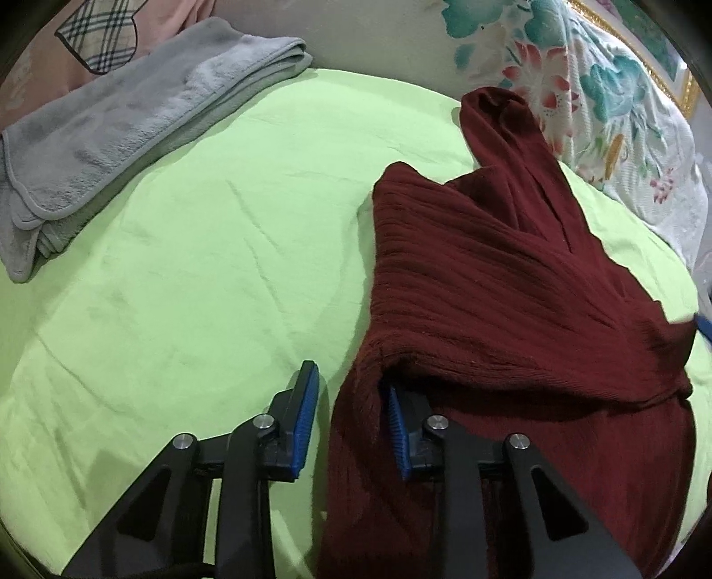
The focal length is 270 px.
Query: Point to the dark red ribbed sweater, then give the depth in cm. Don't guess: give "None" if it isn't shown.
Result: (489,276), 15 centimeters
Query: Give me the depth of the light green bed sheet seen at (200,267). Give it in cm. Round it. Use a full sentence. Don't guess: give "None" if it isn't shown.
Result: The picture puts the light green bed sheet seen at (200,267) at a depth of 14 centimeters.
